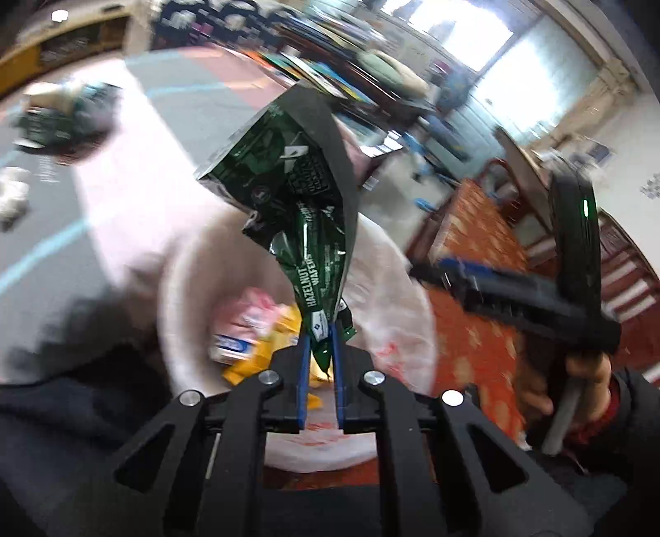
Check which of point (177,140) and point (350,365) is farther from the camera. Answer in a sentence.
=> Of the pair point (177,140) and point (350,365), the one farther out is point (177,140).
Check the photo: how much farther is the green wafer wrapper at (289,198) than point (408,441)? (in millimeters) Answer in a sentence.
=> The distance from the camera to the green wafer wrapper at (289,198) exceeds that to point (408,441) by 52 mm.
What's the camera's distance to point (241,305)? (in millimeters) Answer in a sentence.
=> From the lens, point (241,305) is about 323 mm away.
